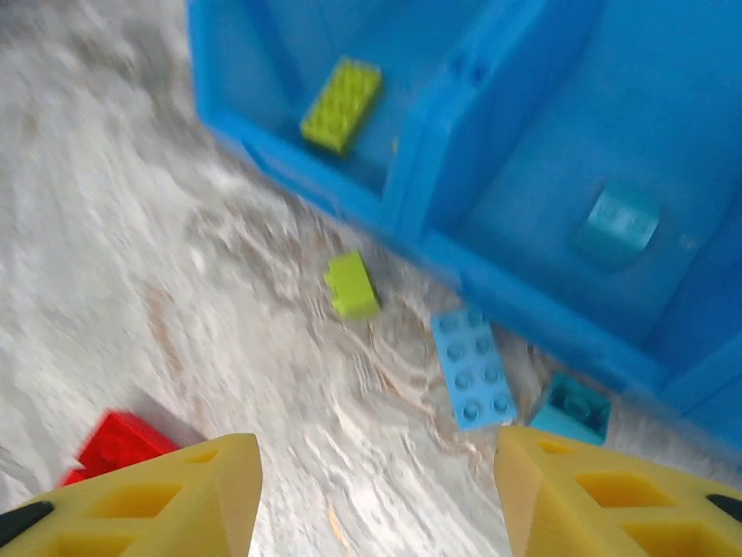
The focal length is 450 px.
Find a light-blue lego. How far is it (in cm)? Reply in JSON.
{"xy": [482, 403], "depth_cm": 23.9}
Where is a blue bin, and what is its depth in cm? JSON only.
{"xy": [518, 107], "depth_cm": 25.3}
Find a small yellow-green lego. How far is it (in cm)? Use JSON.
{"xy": [331, 124], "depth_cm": 30.2}
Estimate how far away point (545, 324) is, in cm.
21.4
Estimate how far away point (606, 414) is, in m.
0.23
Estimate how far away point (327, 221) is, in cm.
30.7
